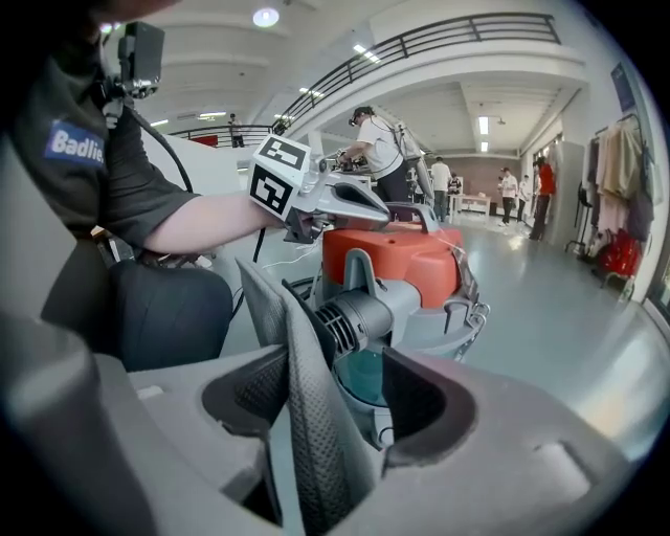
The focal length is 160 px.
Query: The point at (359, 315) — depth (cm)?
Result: about 13.7 cm
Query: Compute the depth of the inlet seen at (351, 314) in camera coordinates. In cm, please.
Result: about 13.6 cm
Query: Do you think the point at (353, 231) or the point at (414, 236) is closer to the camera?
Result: the point at (414, 236)
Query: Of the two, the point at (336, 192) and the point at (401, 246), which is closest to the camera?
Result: the point at (401, 246)
